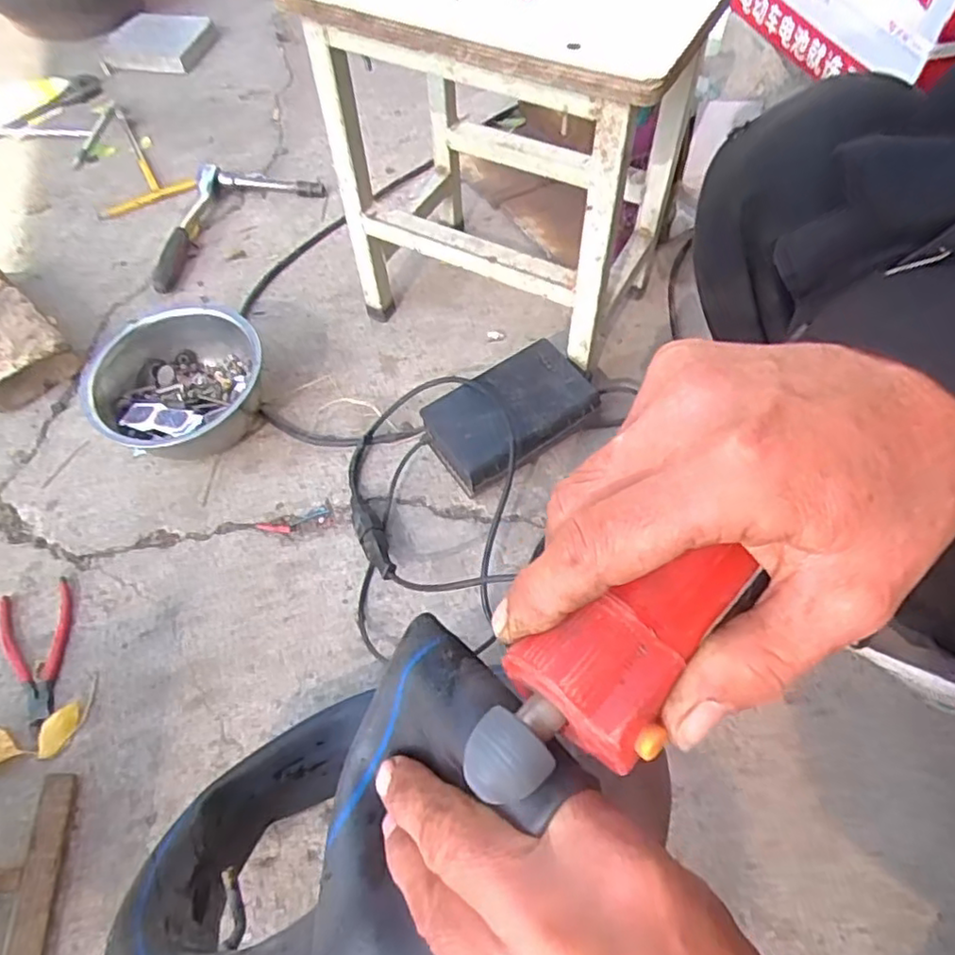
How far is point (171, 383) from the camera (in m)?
0.631
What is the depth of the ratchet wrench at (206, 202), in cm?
87.8
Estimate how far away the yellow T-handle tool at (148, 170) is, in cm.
97.0
